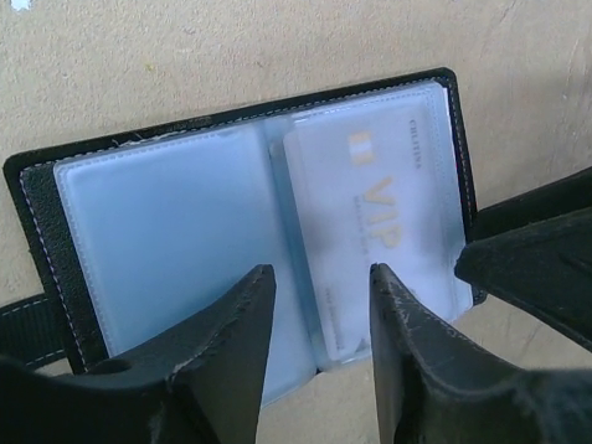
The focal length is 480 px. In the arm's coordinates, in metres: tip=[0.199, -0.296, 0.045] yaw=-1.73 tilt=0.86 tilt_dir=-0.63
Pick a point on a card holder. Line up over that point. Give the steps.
Card holder: at (320, 186)
Spot straight below the gripper: (294, 261)
Error right in the picture ≈ 0.009 m
Error up in the picture ≈ 0.026 m
Picture right, in the arm's axes = (cos(yaw), sin(yaw)) = (cos(-1.73), sin(-1.73)) = (-0.159, -0.987)
Picture up, in the arm's axes = (-sin(yaw), cos(yaw)) = (0.987, -0.159)
Move = error right × picture right + error up × picture up = 0.009 × (-0.159, -0.987) + 0.026 × (0.987, -0.159) = (0.024, -0.013) m
Target = tip + move = (0.199, -0.296) + (0.024, -0.013) = (0.223, -0.309) m
Length of the move = √(0.024² + (-0.013)²) = 0.027 m
Lined up before the move (within 0.02 m)? 0.027 ≥ 0.02, so no
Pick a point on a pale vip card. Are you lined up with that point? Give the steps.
Pale vip card: at (361, 164)
Spot straight below the gripper: (294, 261)
Error right in the picture ≈ 0.024 m
Error up in the picture ≈ 0.033 m
Picture right, in the arm's axes = (cos(yaw), sin(yaw)) = (cos(-1.73), sin(-1.73)) = (-0.159, -0.987)
Picture up, in the arm's axes = (-sin(yaw), cos(yaw)) = (0.987, -0.159)
Move = error right × picture right + error up × picture up = 0.024 × (-0.159, -0.987) + 0.033 × (0.987, -0.159) = (0.029, -0.029) m
Target = tip + move = (0.199, -0.296) + (0.029, -0.029) = (0.228, -0.325) m
Length of the move = √(0.029² + (-0.029)²) = 0.041 m
Lined up (within 0.02 m)? 0.041 ≥ 0.02, so no
